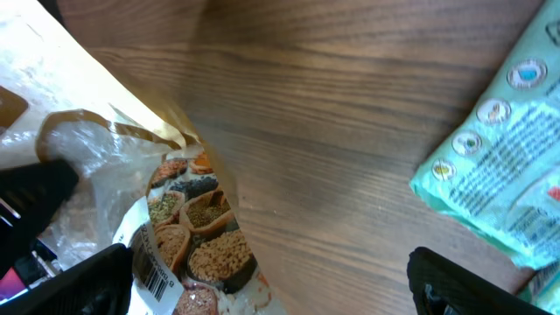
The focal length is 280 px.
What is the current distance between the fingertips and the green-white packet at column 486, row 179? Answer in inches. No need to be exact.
5
